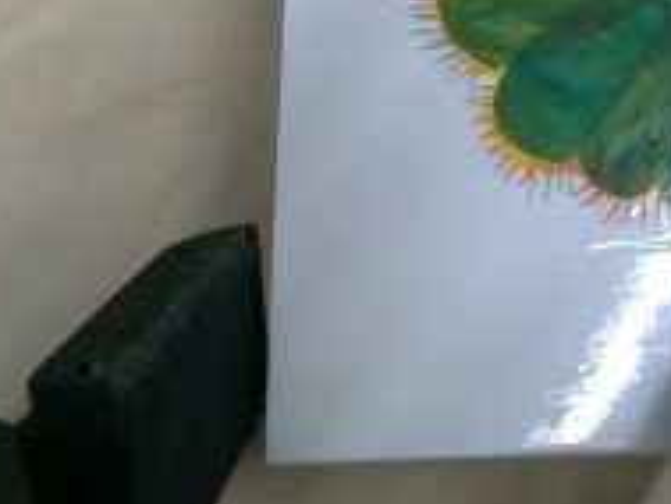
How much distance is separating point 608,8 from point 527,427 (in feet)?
0.178

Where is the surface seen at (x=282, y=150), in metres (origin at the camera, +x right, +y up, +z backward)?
(-0.006, 0.012, -0.091)

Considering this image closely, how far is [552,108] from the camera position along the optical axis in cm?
9.1

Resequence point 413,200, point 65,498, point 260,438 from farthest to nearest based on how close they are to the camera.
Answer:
point 260,438, point 413,200, point 65,498

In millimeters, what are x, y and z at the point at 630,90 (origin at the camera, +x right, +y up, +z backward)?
(37, 20, -92)

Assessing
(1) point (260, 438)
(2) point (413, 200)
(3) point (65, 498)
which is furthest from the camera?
(1) point (260, 438)

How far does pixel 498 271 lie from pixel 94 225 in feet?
0.210

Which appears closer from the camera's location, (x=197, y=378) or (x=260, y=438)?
(x=197, y=378)

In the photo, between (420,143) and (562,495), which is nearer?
(420,143)

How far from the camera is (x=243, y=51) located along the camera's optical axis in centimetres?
12.9

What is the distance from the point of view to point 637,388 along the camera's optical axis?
84 mm

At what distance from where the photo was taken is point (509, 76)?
92mm

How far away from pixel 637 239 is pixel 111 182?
3.07 inches

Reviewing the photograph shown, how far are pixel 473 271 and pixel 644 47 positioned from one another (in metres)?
0.038

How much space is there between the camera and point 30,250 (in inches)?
4.74

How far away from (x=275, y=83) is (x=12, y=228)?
0.044m

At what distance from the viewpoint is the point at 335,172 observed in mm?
90

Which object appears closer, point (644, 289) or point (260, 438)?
point (644, 289)

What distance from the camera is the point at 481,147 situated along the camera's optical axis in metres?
0.090

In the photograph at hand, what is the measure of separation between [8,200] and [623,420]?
92mm

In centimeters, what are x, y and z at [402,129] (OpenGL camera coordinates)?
(0.8, 1.5, -9.1)

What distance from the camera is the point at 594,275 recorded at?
86mm

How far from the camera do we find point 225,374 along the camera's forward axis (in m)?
0.081
